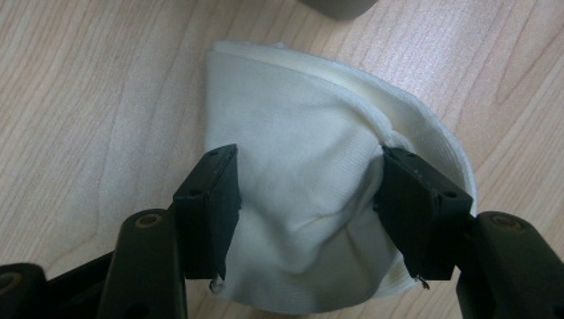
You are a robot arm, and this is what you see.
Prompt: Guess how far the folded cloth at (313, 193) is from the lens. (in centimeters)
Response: 9.4 centimeters

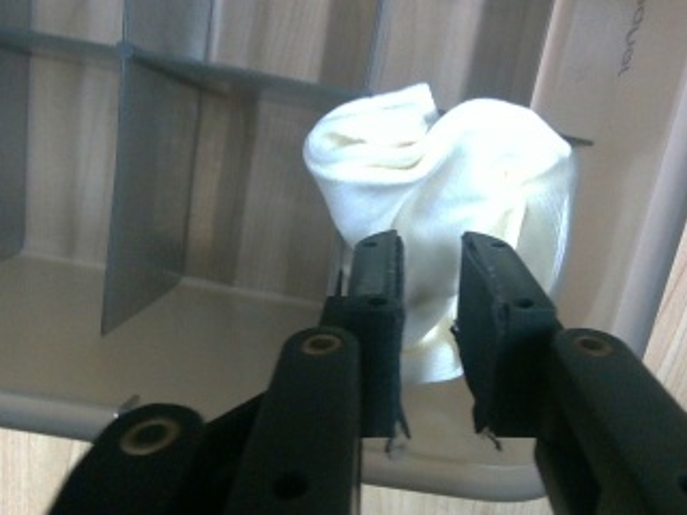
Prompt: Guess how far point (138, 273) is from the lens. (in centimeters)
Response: 14.6 centimeters

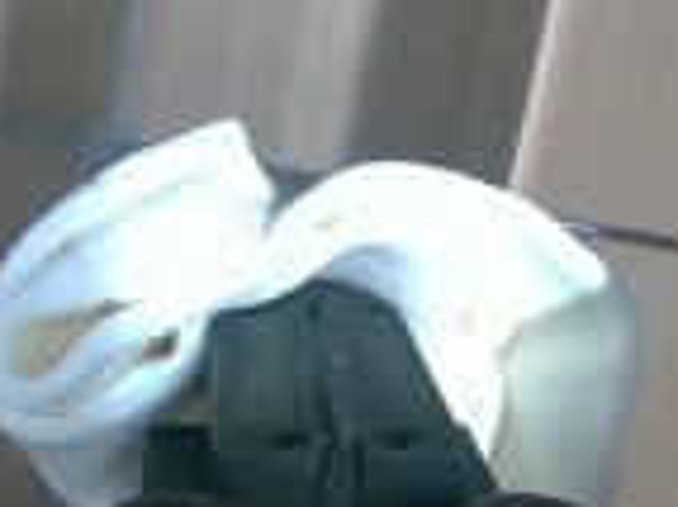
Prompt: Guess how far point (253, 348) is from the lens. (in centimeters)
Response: 9.6 centimeters

